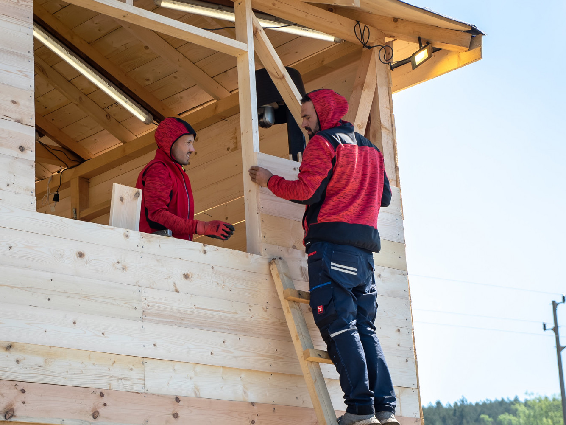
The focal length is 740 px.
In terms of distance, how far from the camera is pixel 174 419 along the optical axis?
361cm

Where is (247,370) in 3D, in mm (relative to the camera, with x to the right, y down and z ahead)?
(-190, 850, 3998)

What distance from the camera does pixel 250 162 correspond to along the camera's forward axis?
449cm

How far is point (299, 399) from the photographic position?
164 inches

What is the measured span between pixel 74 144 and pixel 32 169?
4.65 meters

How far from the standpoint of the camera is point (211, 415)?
3.75 m

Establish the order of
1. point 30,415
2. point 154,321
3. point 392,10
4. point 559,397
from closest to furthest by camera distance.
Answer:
point 30,415, point 154,321, point 392,10, point 559,397

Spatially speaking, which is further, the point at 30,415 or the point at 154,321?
the point at 154,321

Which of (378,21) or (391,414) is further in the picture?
(378,21)

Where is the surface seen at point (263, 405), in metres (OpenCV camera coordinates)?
(-0.11, 1.04, 3.99)

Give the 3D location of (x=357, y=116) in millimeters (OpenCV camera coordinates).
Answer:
(544, -702, 5438)

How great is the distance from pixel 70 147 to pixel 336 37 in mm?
3709

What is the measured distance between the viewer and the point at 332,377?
4329 millimetres

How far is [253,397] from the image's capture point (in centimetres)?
397

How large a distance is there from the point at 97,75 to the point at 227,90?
121cm

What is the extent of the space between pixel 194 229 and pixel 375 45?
7.63 feet

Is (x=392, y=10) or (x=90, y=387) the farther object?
(x=392, y=10)

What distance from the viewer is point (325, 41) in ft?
20.9

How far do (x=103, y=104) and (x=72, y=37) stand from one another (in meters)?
0.89

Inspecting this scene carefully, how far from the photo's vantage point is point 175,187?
457 cm

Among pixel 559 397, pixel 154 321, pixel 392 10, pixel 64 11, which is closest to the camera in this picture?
pixel 154 321

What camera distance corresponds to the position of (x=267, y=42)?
486 cm

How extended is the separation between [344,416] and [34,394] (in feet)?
4.80
